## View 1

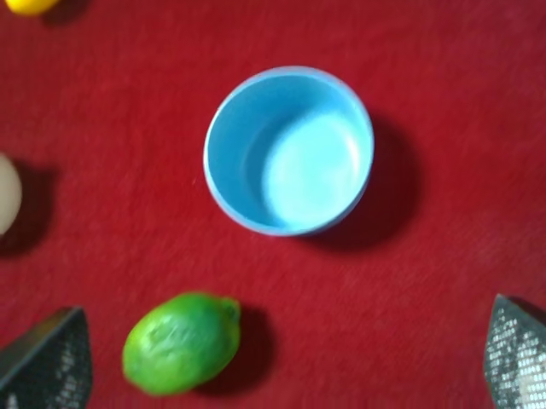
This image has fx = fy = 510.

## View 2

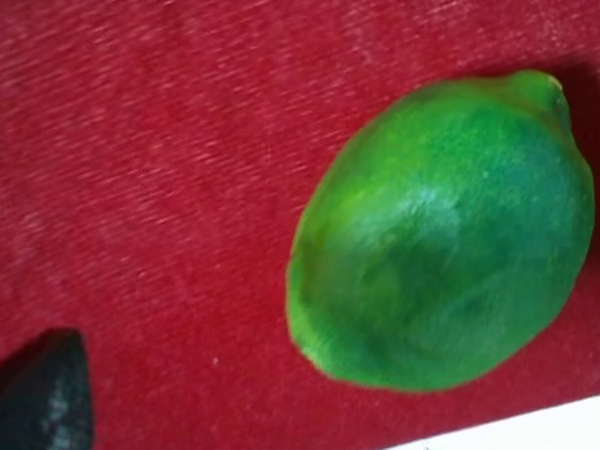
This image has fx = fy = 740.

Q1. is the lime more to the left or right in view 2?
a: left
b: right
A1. b

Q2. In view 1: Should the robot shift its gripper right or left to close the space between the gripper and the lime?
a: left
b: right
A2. a

